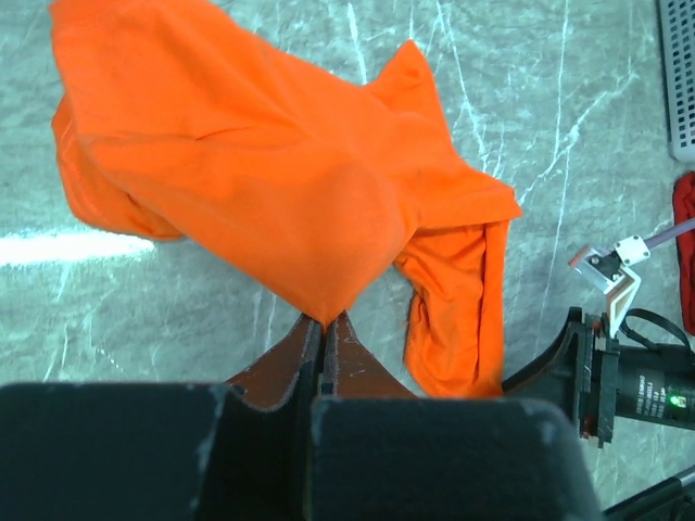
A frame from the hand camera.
Comparing how far point (34,132) and point (647,341) are from the camera, the nearer is point (34,132).
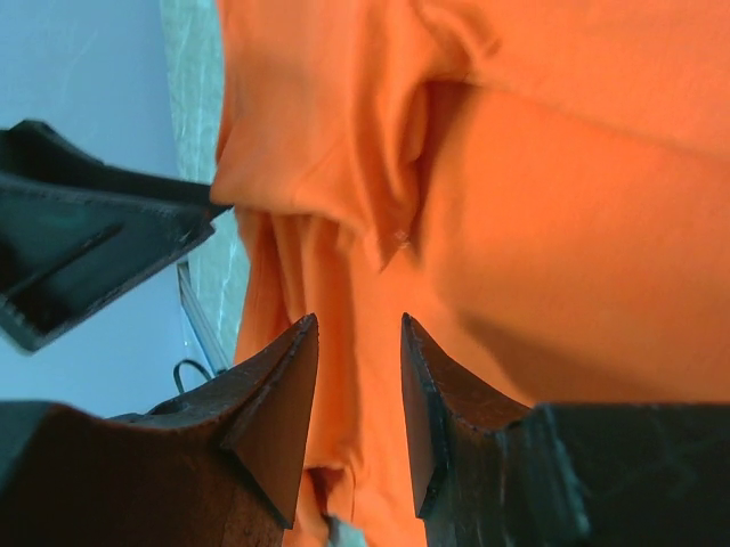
Comparing how far point (618,214) and point (210,133) are from the camera, the nearer is point (618,214).
